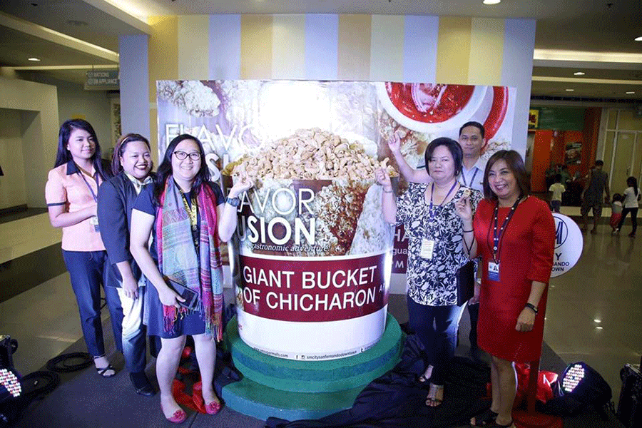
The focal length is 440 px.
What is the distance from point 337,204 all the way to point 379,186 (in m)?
0.29

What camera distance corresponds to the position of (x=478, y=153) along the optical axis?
150 inches

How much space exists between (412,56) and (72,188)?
3.52 m

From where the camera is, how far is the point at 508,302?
7.13 ft

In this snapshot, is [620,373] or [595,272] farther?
[595,272]

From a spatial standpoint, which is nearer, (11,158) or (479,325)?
(479,325)

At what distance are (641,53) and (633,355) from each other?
218 inches

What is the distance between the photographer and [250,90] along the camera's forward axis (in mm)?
3443

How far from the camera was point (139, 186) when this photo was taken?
250cm

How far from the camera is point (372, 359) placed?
2.69 meters

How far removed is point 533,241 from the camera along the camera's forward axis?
81.1 inches

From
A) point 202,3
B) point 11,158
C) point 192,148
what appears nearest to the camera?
point 192,148

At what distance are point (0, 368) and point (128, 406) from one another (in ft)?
2.57

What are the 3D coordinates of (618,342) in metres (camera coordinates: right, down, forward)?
(2.49, 1.07, 3.64)

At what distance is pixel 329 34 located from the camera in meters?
4.64

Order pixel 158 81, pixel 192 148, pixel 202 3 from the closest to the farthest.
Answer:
1. pixel 192 148
2. pixel 158 81
3. pixel 202 3

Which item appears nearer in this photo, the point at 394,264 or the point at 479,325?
the point at 479,325

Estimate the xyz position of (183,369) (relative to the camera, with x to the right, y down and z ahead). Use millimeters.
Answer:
(-922, 1042, 2932)

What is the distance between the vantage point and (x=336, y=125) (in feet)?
11.0

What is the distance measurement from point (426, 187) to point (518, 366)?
1.31 metres

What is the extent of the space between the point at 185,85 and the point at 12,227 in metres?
6.52

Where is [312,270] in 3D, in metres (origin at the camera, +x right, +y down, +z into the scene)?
(-0.05, 0.32, 2.48)

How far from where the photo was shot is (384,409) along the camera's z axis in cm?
246
